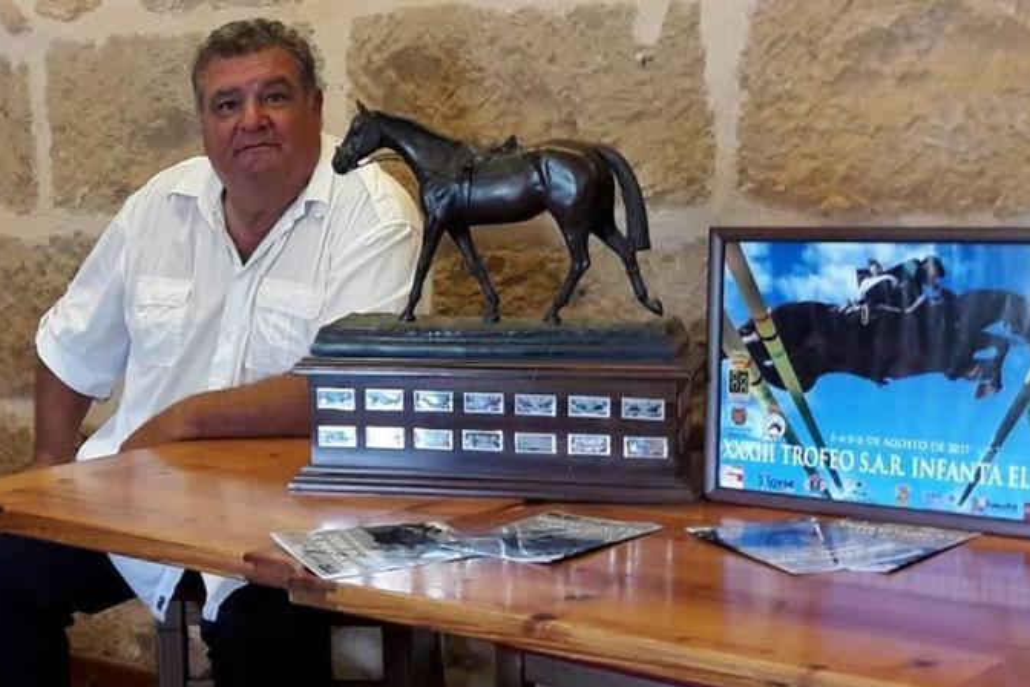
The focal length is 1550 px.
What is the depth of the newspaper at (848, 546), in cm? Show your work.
Opposite edges: (691, 533), (973, 535)
Actual span ≈ 24.4 cm
Apparent span = √((973 − 691)² + (535 − 533)²) = 282 px
Depth = focal length × actual span ÷ apparent span = 1550 × 24.4 ÷ 282 = 134.1 cm
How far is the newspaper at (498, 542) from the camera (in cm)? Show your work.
Opposite edges: (290, 556), (660, 529)
Actual span ≈ 32.6 cm
Apparent span = √((660 − 290)² + (556 − 529)²) = 371 px
Depth = focal length × actual span ÷ apparent span = 1550 × 32.6 ÷ 371 = 136.2 cm
